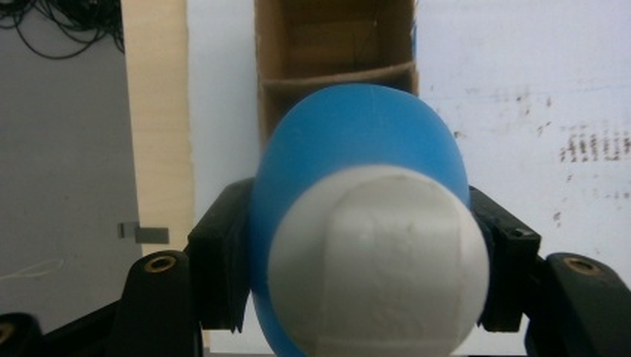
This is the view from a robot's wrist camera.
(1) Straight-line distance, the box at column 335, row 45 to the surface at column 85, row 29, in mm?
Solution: ~1104 mm
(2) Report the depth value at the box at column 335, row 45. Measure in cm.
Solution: ~35.7 cm
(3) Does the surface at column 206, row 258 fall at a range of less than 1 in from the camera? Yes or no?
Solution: no
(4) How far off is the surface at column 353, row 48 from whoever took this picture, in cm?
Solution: ~35.6 cm
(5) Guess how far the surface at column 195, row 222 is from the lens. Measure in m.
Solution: ~0.397 m
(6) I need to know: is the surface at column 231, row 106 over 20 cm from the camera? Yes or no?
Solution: yes
